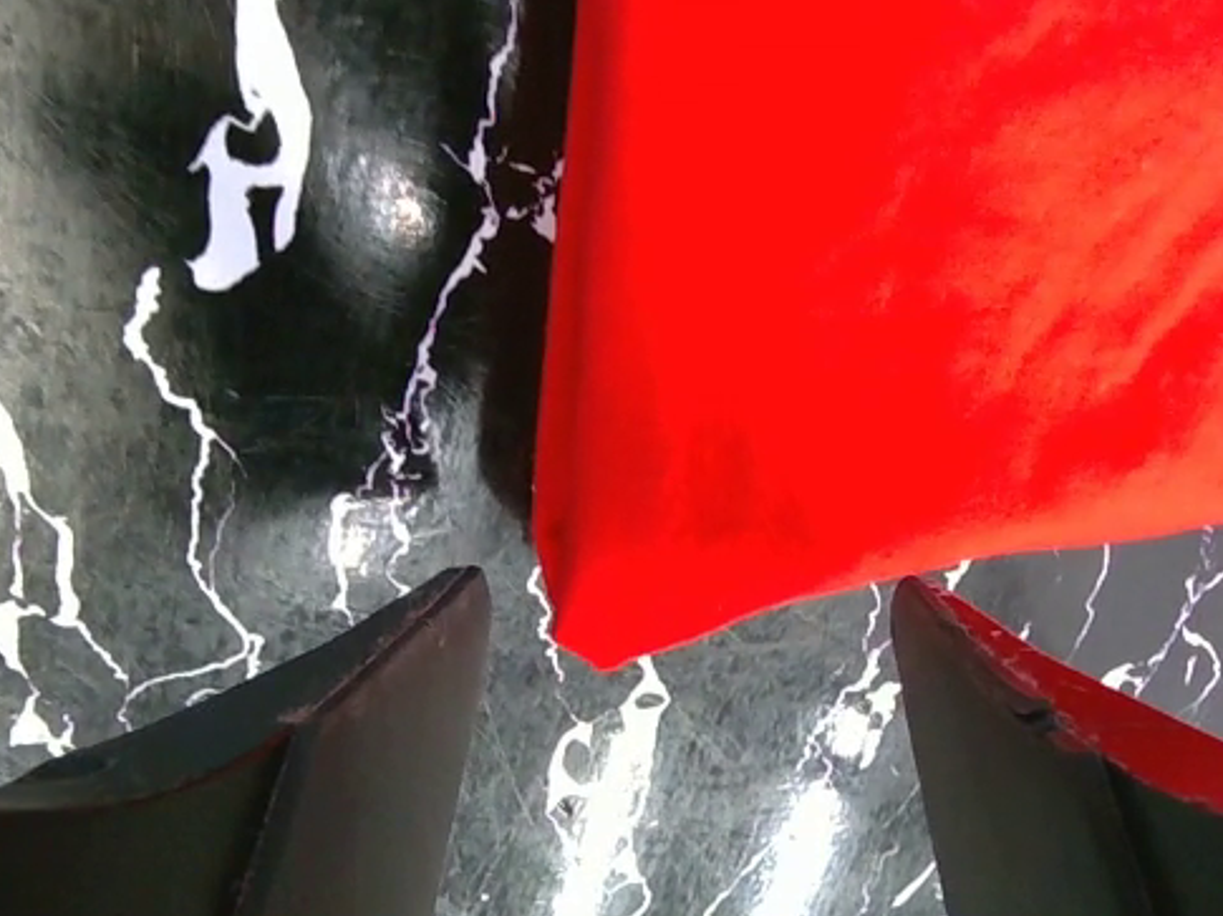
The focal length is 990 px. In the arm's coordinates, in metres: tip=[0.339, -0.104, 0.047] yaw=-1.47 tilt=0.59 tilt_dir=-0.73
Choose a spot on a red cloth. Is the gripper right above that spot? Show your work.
Red cloth: pixel (1020, 205)
Going straight down, the gripper lands at: (680, 595)
Error right in the picture ≈ 0.069 m
Error up in the picture ≈ 0.051 m
Picture right, in the arm's axes = (cos(yaw), sin(yaw)) = (cos(-1.47), sin(-1.47)) = (0.101, -0.995)
Picture up, in the arm's axes = (-sin(yaw), cos(yaw)) = (0.995, 0.101)
Move = error right * picture right + error up * picture up = 0.069 * (0.101, -0.995) + 0.051 * (0.995, 0.101) = (0.058, -0.064) m
Target = tip + move = (0.339, -0.104) + (0.058, -0.064) = (0.397, -0.168) m
Distance to move = sqrt(0.058^2 + (-0.064)^2) = 0.086 m
Lined up (within 0.02 m)? 0.086 >= 0.02, so no
